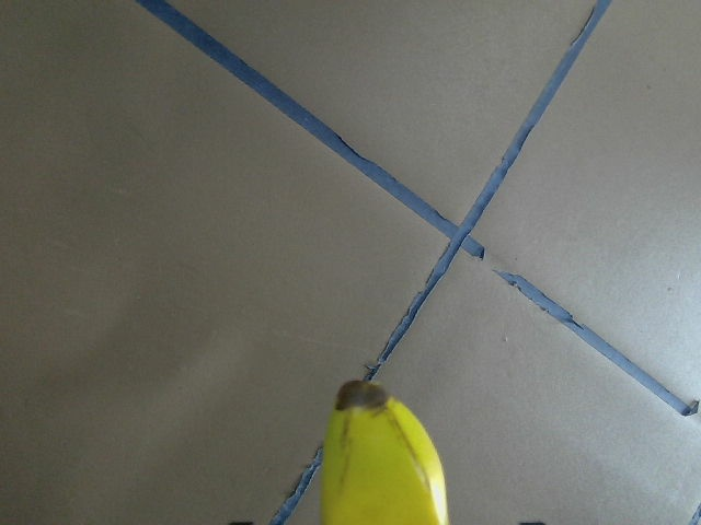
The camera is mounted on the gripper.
Tell me: the point at (59, 325) or the point at (656, 256), which is nearer the camera?
=> point at (59, 325)
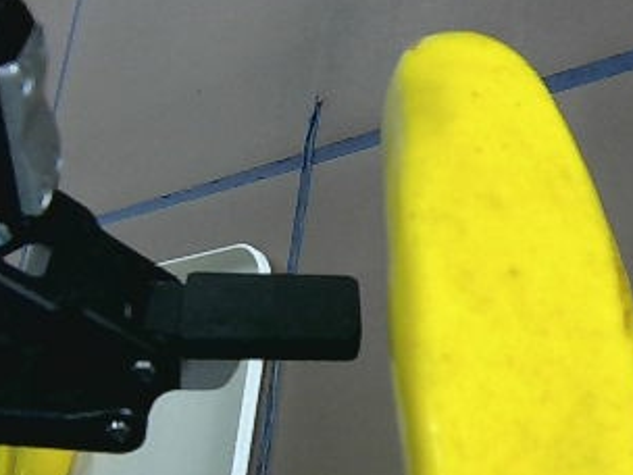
Tell me: the point at (119, 388) or the point at (42, 67), which is nearer the camera?
=> point at (42, 67)
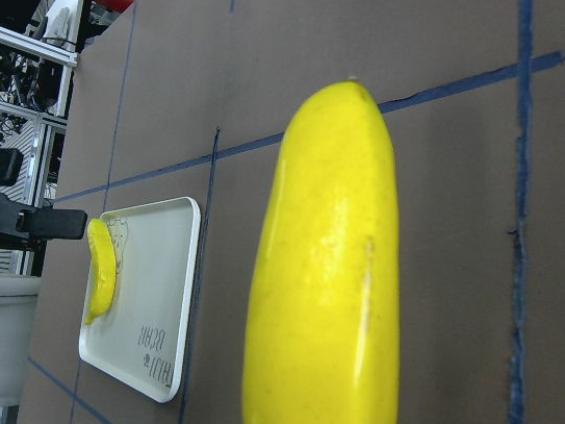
Tell me: the point at (106, 131) or the point at (546, 327), which is nearer the camera?
=> point at (546, 327)
